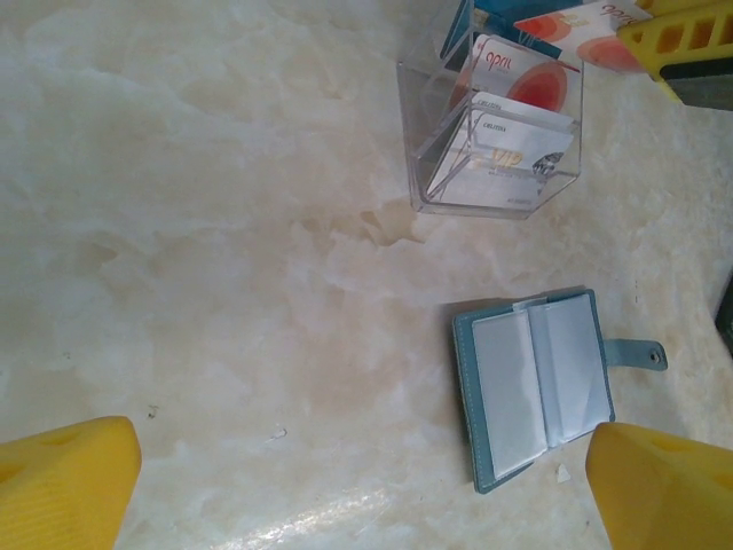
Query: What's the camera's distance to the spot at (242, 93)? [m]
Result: 0.219
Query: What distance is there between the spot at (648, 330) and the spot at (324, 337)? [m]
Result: 0.327
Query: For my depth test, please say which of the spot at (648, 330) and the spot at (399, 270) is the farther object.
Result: spot at (648, 330)
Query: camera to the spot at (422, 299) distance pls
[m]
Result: 0.263
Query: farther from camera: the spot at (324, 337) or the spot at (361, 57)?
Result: spot at (361, 57)
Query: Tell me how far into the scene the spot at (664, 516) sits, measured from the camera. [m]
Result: 0.072
